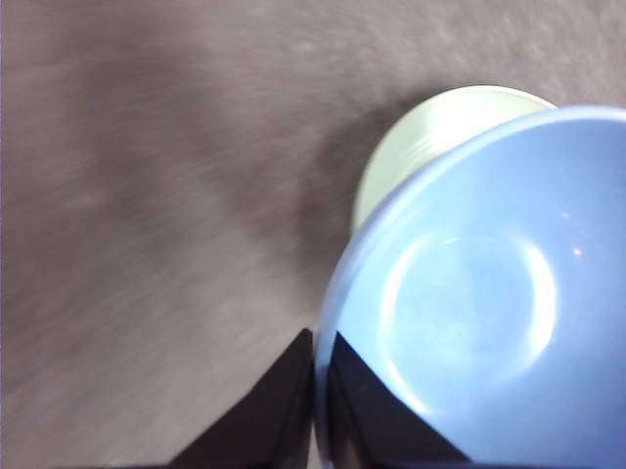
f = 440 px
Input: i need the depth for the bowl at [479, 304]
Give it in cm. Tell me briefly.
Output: Looking through the camera, the bowl at [479, 304] is about 15.1 cm away.
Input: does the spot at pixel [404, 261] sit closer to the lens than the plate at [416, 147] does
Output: Yep.
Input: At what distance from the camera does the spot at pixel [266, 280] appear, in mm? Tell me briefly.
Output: The range from the camera to the spot at pixel [266, 280] is 254 mm.
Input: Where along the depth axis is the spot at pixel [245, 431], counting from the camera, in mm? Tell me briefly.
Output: The camera is separated from the spot at pixel [245, 431] by 75 mm.
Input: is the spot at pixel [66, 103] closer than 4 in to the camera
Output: Nope.
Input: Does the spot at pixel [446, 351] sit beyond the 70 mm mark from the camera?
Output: Yep.
